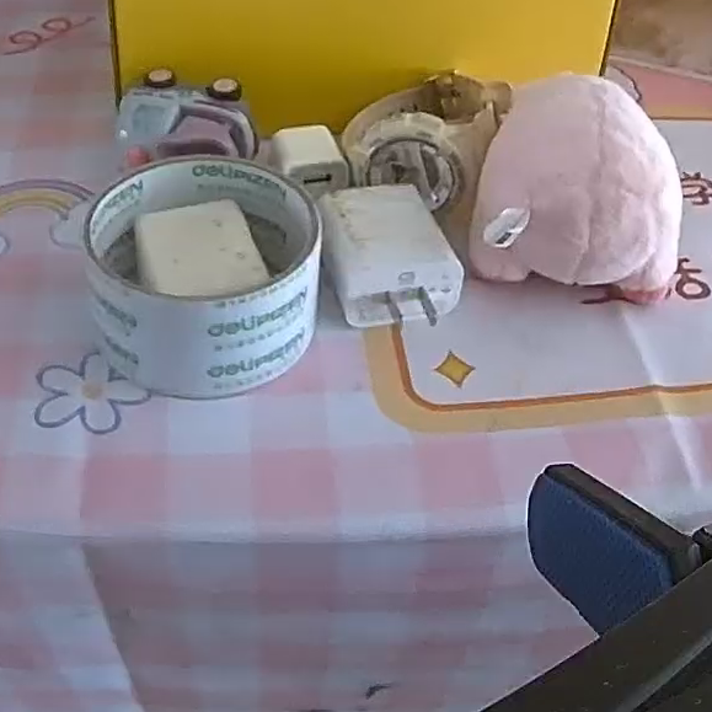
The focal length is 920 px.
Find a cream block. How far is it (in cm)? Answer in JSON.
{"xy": [201, 246], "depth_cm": 32.4}
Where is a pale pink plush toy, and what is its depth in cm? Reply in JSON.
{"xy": [582, 181], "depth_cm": 30.2}
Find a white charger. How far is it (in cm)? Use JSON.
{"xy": [391, 249], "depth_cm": 32.8}
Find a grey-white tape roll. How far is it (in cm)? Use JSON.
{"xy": [203, 310], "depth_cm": 28.5}
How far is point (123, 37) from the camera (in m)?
0.391
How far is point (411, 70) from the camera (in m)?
0.414
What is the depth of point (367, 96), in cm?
42.1
